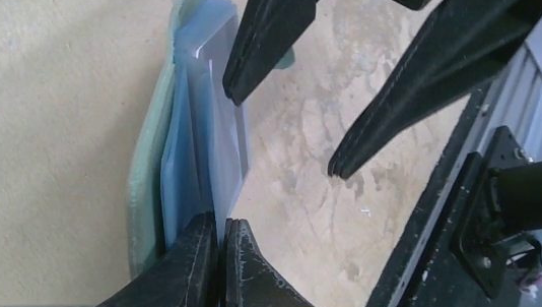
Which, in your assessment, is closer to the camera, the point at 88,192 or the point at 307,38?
the point at 88,192

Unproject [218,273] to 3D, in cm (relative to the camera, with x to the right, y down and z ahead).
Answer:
(-1.3, 2.8, 10.3)

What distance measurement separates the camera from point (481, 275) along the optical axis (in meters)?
0.40

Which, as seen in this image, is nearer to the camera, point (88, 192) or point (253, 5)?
point (253, 5)

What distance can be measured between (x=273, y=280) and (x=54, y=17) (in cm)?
18.8

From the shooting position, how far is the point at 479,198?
427 millimetres

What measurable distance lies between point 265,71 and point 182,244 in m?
0.09

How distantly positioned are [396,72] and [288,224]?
0.534ft

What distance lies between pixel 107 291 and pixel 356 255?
0.18m

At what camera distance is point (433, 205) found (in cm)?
39.5

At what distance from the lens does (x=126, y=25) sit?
237 mm

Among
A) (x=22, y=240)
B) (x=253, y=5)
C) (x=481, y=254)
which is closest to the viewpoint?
(x=253, y=5)

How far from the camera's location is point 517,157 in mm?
504

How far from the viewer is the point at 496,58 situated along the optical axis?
0.540 feet

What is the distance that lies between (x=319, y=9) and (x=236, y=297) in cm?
31.3

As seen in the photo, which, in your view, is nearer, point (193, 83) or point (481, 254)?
point (193, 83)

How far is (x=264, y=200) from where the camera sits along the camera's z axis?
272 millimetres

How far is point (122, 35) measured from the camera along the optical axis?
234 mm

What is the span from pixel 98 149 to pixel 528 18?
0.607 ft

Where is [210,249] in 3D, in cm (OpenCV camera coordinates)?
(-1.5, 2.4, 10.9)

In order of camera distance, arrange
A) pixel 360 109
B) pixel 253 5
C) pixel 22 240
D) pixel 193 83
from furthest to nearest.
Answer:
pixel 360 109 > pixel 22 240 > pixel 253 5 > pixel 193 83

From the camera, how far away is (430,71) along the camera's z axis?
5.15 inches

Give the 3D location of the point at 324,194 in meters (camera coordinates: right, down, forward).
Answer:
(0.036, 0.029, 0.308)
